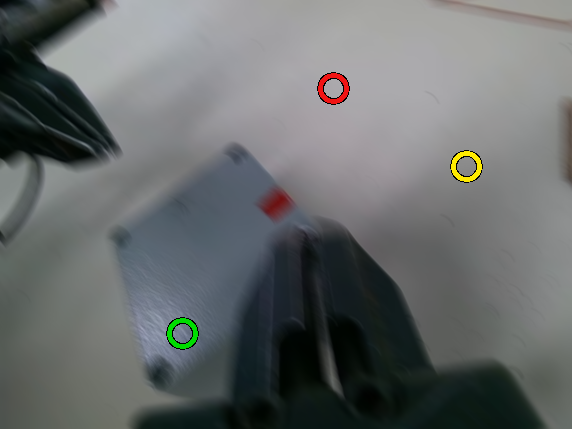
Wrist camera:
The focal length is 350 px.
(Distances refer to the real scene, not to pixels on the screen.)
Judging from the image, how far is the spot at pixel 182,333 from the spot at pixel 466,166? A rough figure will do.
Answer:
16 centimeters
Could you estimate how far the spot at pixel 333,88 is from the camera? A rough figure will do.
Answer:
24 centimeters
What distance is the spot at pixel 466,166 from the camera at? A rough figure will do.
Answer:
18 centimeters
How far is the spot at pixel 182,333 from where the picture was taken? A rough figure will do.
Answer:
11 centimeters
